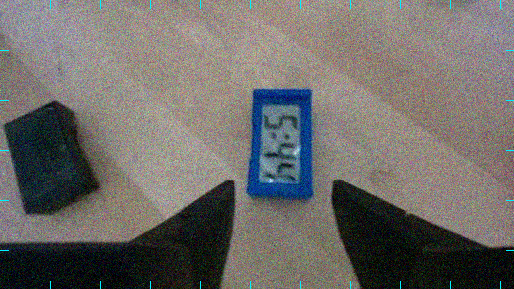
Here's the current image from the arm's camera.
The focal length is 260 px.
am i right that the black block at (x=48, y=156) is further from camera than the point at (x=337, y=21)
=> No
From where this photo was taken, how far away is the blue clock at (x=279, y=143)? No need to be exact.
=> From the lens, the blue clock at (x=279, y=143) is about 14 centimetres away.
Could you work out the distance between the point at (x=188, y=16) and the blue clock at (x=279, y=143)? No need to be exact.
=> The vector from the point at (x=188, y=16) to the blue clock at (x=279, y=143) has a length of 12 centimetres.
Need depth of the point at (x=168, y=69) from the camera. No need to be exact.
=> The point at (x=168, y=69) appears at a camera distance of 18 centimetres.
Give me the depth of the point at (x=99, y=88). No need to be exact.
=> In camera coordinates, the point at (x=99, y=88) has a depth of 18 centimetres.
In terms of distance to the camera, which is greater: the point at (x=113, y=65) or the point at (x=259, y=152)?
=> Between the point at (x=113, y=65) and the point at (x=259, y=152), the object deeper in the scene is the point at (x=113, y=65).
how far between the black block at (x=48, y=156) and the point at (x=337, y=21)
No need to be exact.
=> From the black block at (x=48, y=156) to the point at (x=337, y=21) it is 20 centimetres.
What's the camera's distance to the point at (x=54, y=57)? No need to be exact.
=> Looking through the camera, the point at (x=54, y=57) is about 19 centimetres away.
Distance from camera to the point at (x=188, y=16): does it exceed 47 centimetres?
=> No
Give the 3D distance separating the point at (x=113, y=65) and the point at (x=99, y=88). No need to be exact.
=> Between the point at (x=113, y=65) and the point at (x=99, y=88), the distance is 2 centimetres.
